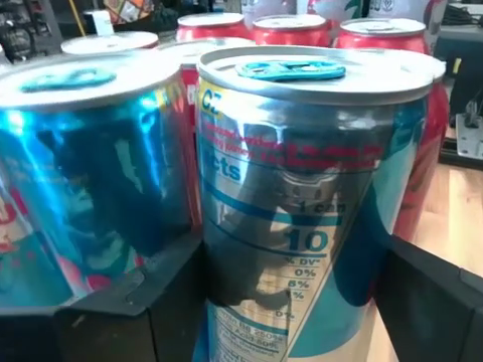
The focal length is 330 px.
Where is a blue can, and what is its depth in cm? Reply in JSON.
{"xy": [82, 112], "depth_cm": 7.0}
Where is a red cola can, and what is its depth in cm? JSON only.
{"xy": [366, 33], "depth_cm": 19.7}
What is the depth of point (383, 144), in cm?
6.2
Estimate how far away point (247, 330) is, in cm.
8.7
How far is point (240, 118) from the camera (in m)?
0.06
